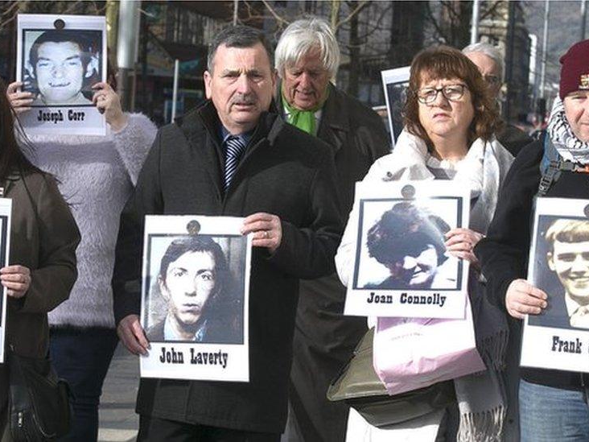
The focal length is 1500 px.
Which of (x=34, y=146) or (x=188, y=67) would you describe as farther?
(x=188, y=67)

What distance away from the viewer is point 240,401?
5.00 metres

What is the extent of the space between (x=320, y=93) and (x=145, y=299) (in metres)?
1.91

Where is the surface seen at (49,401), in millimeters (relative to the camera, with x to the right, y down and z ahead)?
(-800, 588, 4886)

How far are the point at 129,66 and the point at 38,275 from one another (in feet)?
15.6

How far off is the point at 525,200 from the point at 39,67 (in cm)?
221

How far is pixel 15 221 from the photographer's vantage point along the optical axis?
492cm

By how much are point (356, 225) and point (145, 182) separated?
0.80 metres

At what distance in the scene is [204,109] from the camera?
5182 millimetres

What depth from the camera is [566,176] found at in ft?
15.1

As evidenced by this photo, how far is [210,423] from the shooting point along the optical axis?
4.97 m

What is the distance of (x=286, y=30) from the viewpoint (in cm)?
664

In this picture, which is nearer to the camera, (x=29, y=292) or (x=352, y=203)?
(x=29, y=292)

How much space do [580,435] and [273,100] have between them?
5.34 feet

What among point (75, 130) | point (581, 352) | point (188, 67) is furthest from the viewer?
point (188, 67)

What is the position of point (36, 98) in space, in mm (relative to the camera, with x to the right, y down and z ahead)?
(-1018, -483, 5908)

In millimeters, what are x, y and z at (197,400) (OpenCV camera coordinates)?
(-322, 596, 4979)

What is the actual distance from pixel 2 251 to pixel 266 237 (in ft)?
2.79

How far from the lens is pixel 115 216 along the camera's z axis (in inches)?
237

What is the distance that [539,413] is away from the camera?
15.3 feet

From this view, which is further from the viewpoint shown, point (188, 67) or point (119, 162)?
point (188, 67)

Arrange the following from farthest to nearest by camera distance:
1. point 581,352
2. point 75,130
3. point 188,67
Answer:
point 188,67
point 75,130
point 581,352

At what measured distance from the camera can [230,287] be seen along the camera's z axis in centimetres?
492
